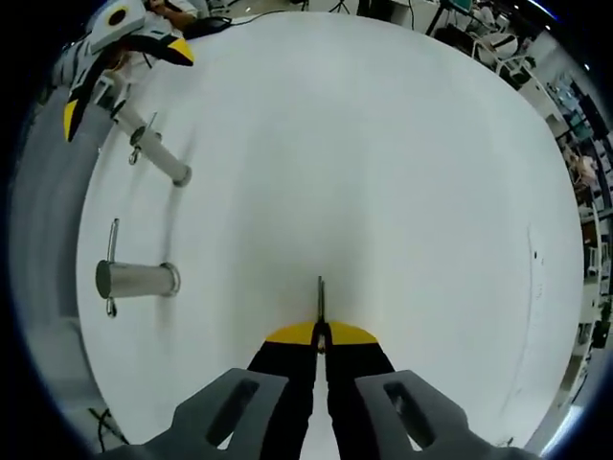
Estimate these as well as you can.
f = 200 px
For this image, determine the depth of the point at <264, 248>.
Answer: Approximately 12.8 cm
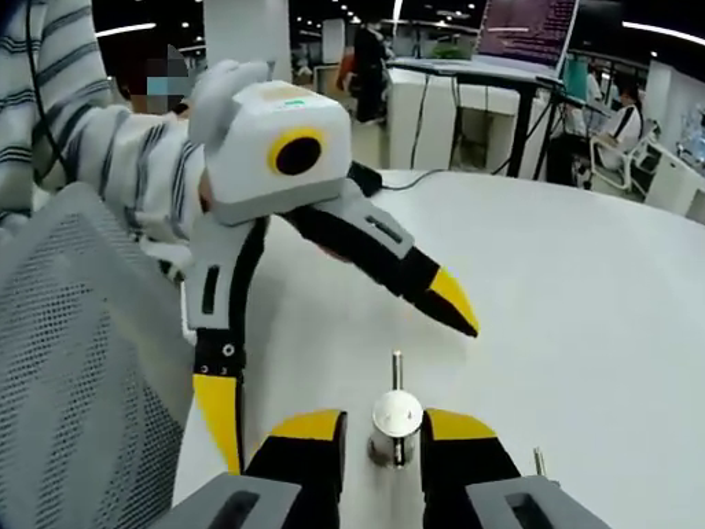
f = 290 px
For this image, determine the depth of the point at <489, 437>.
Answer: Approximately 7.2 cm
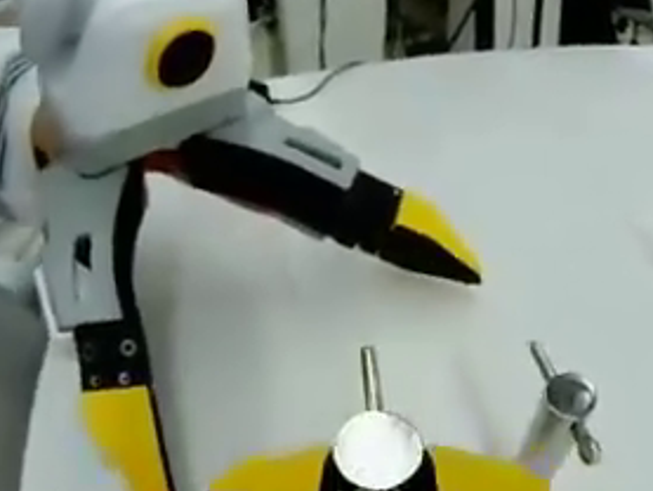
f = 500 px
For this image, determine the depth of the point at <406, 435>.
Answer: Approximately 11.3 cm
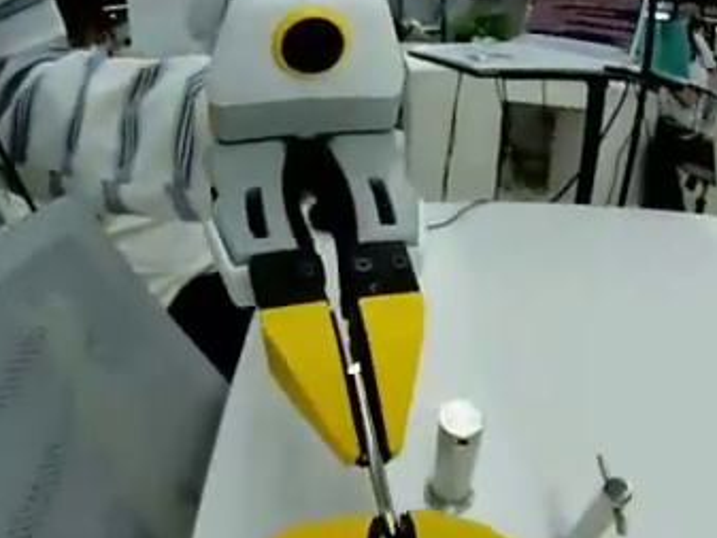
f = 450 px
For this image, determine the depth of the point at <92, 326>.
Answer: Approximately 21.7 cm
